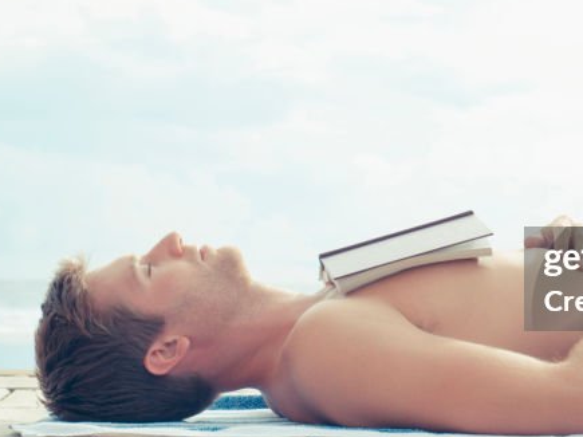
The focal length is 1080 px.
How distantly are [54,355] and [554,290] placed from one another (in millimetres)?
1318

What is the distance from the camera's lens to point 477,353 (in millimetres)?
2399

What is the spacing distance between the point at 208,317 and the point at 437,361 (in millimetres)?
732

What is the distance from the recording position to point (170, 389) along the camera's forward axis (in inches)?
117

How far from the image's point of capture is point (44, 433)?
2.56 m

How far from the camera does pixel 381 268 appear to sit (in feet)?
8.98

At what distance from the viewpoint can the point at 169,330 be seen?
2.90 m

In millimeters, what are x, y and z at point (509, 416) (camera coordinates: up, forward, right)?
(-436, 2398, 483)

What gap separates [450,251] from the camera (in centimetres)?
278

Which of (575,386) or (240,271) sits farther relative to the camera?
(240,271)

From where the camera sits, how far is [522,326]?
8.97 ft

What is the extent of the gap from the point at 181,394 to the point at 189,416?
5.6 inches

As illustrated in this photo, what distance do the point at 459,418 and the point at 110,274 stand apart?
1026 millimetres

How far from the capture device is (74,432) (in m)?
2.58

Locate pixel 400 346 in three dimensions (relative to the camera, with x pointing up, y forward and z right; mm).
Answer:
(-289, 2468, 247)

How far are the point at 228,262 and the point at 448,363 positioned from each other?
80cm

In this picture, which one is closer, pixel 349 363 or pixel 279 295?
pixel 349 363

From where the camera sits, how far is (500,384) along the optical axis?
237 centimetres

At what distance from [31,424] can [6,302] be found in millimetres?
21575

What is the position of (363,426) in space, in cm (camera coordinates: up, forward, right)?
(-50, 266, 18)
